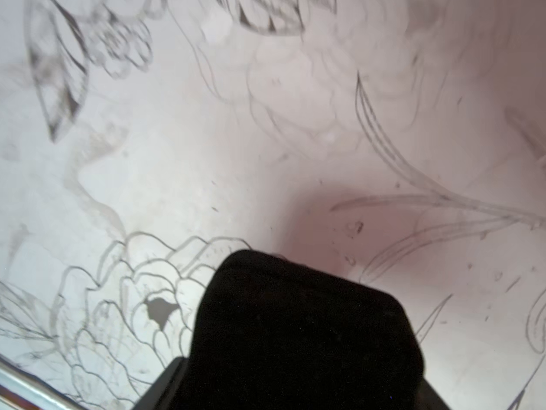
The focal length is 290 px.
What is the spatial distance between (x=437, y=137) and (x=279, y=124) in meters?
0.060

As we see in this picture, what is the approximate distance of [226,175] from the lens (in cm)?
11.9

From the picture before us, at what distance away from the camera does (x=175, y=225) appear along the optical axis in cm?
12.7

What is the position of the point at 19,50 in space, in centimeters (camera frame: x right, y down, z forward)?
(-9.4, -5.4, 11.6)

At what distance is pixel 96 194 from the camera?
0.127 m

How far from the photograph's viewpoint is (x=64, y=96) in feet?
0.389

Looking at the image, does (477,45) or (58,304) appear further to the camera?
(58,304)

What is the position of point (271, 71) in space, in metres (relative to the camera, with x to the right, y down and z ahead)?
(0.000, -0.045, 0.108)

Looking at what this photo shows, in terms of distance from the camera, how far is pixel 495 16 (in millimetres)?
95

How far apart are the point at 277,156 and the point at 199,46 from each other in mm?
46

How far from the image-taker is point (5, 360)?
0.156 metres

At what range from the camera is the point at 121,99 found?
0.116m

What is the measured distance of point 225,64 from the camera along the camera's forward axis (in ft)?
0.357

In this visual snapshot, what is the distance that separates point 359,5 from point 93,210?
0.128 metres

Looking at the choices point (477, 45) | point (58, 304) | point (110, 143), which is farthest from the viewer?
point (58, 304)

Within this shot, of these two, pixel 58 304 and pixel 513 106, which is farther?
pixel 58 304

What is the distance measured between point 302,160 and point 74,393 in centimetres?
16.1

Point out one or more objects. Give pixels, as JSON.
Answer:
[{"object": "black brooch box", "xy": [303, 340]}]
